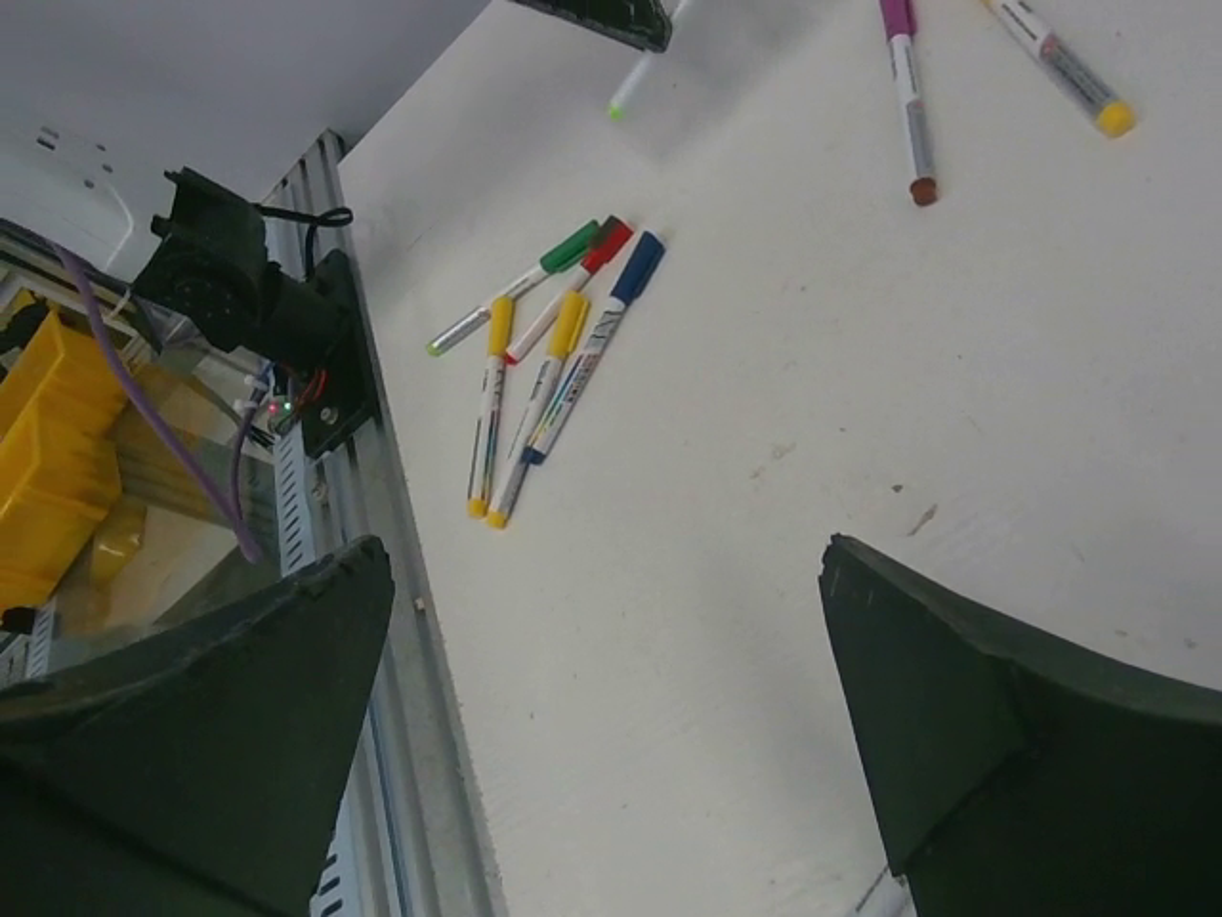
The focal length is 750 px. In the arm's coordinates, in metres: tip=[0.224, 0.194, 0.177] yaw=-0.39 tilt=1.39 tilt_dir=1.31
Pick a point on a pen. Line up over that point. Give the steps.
Pen: at (631, 285)
Where the gripper would land: (858, 678)
Error right in the image ≈ -0.089 m
Error up in the image ≈ 0.214 m
Image right, in the arm's axes = (cos(yaw), sin(yaw)) = (cos(-0.39), sin(-0.39)) = (0.925, -0.380)
Image up, in the arm's axes = (-sin(yaw), cos(yaw)) = (0.380, 0.925)
Move = error right × image right + error up × image up = -0.089 × (0.925, -0.380) + 0.214 × (0.380, 0.925) = (-0.001, 0.232) m
New position = tip + move = (0.224, 0.194) + (-0.001, 0.232) = (0.223, 0.426) m
Distance to move = √((-0.001)² + 0.232²) = 0.232 m
Lined up already (within 0.02 m)? 0.232 ≥ 0.02, so no
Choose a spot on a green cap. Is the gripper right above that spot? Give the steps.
Green cap: at (575, 247)
Where the gripper would land: (858, 678)
Error right in the image ≈ -0.126 m
Error up in the image ≈ 0.260 m
Image right, in the arm's axes = (cos(yaw), sin(yaw)) = (cos(-0.39), sin(-0.39)) = (0.925, -0.380)
Image up, in the arm's axes = (-sin(yaw), cos(yaw)) = (0.380, 0.925)
Move = error right × image right + error up × image up = -0.126 × (0.925, -0.380) + 0.260 × (0.380, 0.925) = (-0.018, 0.288) m
New position = tip + move = (0.224, 0.194) + (-0.018, 0.288) = (0.206, 0.482) m
Distance to move = √((-0.018)² + 0.288²) = 0.289 m
Lined up (within 0.02 m)? 0.289 ≥ 0.02, so no
